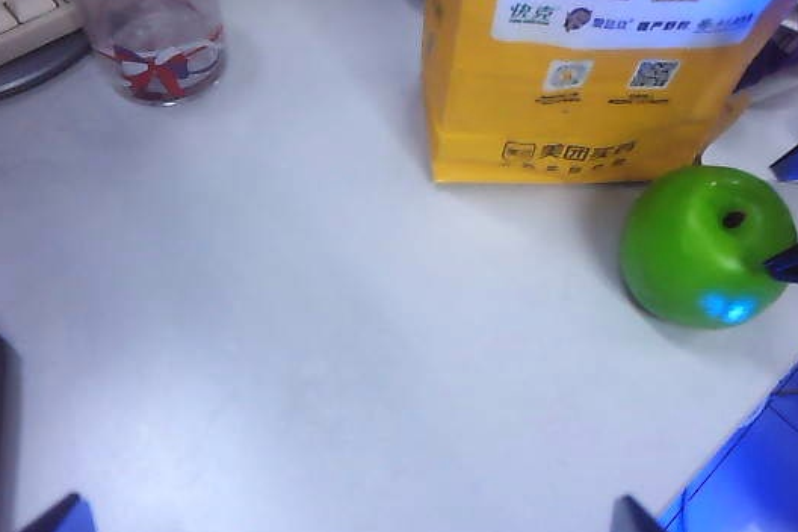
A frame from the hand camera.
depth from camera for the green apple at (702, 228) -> About 31.3 cm.
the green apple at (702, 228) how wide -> About 6.4 cm.
